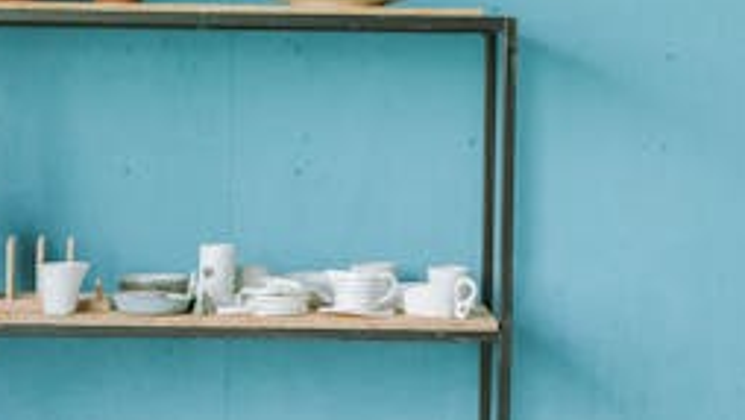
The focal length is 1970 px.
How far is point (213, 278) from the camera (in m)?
3.208
